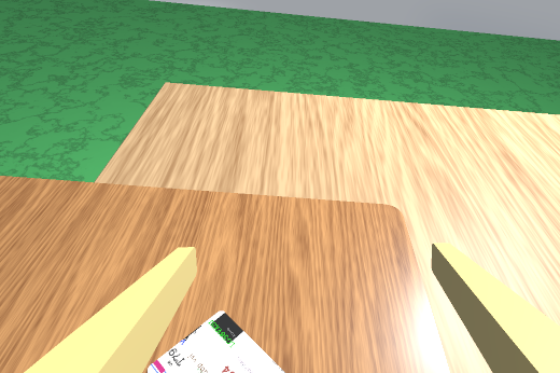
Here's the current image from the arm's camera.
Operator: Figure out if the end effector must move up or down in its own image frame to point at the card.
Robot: Down.
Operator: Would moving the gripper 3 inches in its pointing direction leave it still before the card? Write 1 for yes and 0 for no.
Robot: 0
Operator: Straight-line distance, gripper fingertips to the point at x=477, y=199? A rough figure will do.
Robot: 11 inches.
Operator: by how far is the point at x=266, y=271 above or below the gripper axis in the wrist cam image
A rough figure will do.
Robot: Down by 3 inches.
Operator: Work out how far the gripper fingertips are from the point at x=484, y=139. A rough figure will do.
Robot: 16 inches.
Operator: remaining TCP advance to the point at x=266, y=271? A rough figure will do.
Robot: 5 inches.
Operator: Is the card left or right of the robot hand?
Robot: Left.
